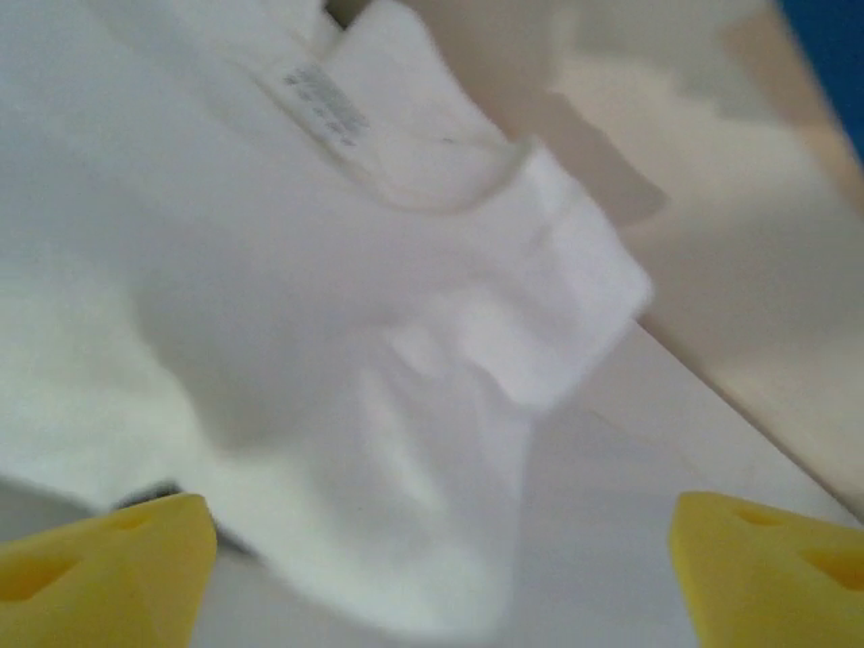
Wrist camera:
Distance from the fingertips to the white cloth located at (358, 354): 71 mm.
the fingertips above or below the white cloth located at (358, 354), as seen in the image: Below.
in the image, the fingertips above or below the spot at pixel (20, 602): Above.
